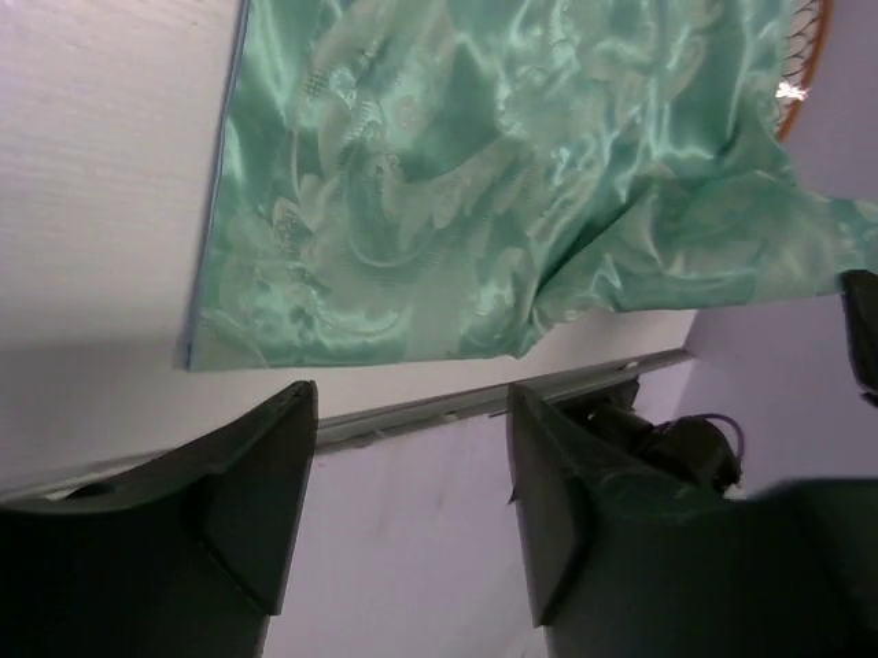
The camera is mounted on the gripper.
The gripper needs to line up with the cloth near (456, 174); what side-to-side move does that take? Use a full sentence. Answer: The sideways correction needed to align the end effector with the cloth near (456, 174) is 2.1 cm to the right.
Forward gap along the approach axis between gripper tips and the cloth near (456, 174)? Use a full sentence. Answer: Along the gripper's pointing direction, the cloth near (456, 174) lies ahead of the fingertips by 20.1 cm.
